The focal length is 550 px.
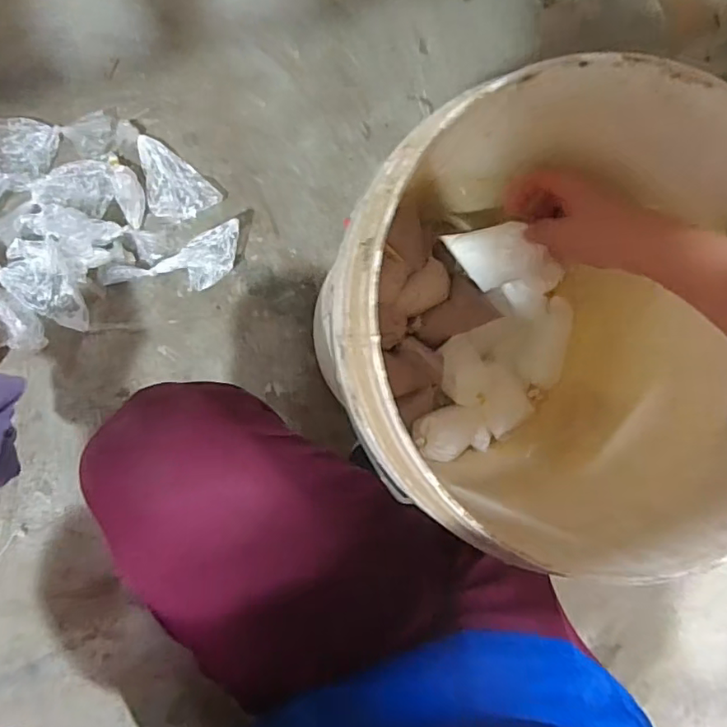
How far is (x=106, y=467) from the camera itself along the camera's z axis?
358 mm

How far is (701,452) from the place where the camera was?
42.8cm

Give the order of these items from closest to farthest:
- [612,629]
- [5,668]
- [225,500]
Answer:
[225,500] → [5,668] → [612,629]

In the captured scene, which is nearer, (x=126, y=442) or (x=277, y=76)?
(x=126, y=442)

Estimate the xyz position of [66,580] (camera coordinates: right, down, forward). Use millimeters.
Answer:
(-326, 232, 587)

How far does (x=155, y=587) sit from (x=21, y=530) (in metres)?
0.330

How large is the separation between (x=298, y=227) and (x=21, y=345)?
34.1cm

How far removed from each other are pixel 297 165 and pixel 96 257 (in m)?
0.264

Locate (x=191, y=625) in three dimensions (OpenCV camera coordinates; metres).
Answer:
(-0.116, 0.168, 0.368)

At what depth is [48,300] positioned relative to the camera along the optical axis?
0.566 metres

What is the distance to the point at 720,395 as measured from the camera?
0.449m

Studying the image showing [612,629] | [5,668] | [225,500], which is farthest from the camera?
[612,629]

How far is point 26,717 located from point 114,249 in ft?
1.674

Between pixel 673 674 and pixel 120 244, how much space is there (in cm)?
84.7

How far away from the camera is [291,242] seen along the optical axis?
66.5 cm

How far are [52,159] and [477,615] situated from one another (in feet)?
2.048

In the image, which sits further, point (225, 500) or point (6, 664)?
point (6, 664)

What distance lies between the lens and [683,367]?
19.42 inches

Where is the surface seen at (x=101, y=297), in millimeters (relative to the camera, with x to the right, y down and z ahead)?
(-306, -78, 599)

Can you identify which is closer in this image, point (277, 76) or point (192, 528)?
point (192, 528)

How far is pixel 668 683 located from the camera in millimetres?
776

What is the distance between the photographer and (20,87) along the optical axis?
0.573 m

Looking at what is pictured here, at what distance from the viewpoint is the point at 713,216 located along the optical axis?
0.427 meters
